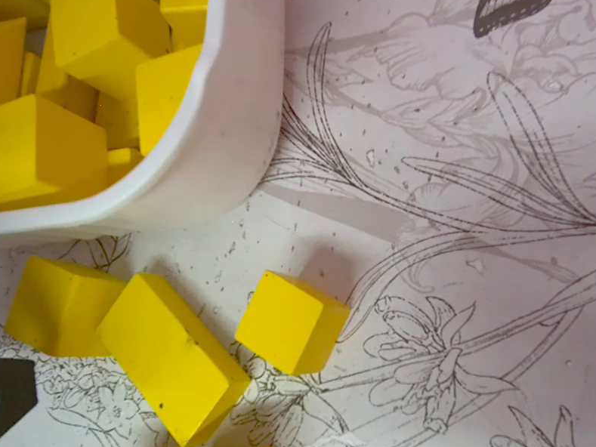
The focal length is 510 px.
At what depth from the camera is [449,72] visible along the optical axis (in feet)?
0.611

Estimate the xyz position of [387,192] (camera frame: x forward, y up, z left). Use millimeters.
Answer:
(188, 11, -34)

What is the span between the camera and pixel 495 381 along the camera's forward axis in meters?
0.158

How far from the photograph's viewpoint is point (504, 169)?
0.559 ft

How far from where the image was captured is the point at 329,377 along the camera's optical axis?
0.184 meters

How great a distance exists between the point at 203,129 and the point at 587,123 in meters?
0.124

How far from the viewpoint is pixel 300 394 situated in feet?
0.617

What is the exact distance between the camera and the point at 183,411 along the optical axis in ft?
0.626

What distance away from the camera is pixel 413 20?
0.196 m

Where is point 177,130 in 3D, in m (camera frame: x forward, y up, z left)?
(0.148, 0.024, 0.032)

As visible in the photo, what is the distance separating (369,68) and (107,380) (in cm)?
16.4

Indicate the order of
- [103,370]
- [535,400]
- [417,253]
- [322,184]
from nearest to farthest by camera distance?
[535,400] < [417,253] < [322,184] < [103,370]

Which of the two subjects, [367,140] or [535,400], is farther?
[367,140]

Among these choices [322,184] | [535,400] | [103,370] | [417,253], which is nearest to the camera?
[535,400]

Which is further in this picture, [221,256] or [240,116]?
[221,256]

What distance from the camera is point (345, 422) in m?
0.178

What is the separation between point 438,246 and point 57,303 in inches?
5.74

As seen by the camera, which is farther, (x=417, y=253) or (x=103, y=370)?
(x=103, y=370)

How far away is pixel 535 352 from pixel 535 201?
47 millimetres

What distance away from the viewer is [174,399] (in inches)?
7.62

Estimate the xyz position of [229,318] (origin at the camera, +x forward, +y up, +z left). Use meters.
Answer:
(0.208, -0.036, 0.026)

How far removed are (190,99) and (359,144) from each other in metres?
0.072

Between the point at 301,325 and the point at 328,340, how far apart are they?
1.7 centimetres
